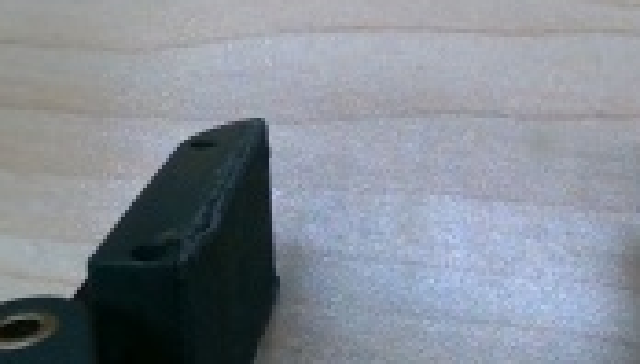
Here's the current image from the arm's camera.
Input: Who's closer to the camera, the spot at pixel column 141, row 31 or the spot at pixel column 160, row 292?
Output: spot at pixel column 160, row 292
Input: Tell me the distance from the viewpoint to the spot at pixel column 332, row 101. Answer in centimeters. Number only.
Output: 12.1
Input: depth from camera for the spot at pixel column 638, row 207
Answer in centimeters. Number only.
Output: 10.8
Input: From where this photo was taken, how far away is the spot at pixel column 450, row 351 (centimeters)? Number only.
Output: 10.1
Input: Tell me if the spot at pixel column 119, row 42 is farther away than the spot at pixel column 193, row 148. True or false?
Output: true
